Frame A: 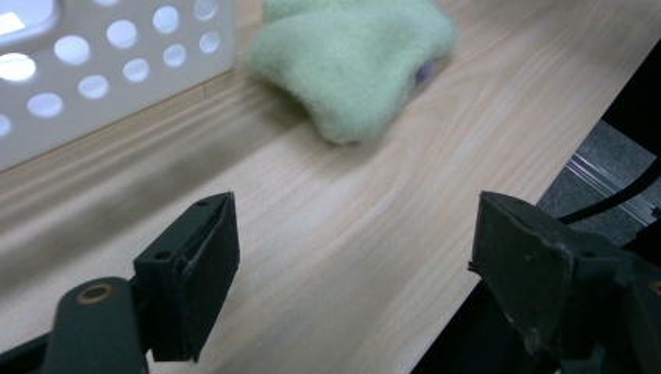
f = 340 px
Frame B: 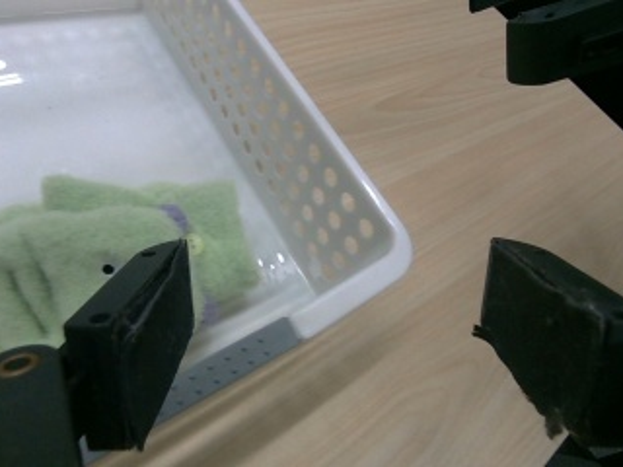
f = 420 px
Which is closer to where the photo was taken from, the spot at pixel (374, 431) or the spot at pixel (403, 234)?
The spot at pixel (403, 234) is in front.

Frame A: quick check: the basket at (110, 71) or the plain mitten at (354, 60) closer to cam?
The basket is nearer.

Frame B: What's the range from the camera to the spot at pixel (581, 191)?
Maybe 366 millimetres.

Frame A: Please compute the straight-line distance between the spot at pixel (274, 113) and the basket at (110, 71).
Just about 62 millimetres.

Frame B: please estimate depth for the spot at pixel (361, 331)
Approximately 240 millimetres.

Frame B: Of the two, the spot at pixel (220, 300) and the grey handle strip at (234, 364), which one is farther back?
Farther: the spot at pixel (220, 300)

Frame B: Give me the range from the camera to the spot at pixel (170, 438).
It's roughly 185 millimetres from the lens.

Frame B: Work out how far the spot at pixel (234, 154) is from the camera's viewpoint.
270 millimetres, roughly.

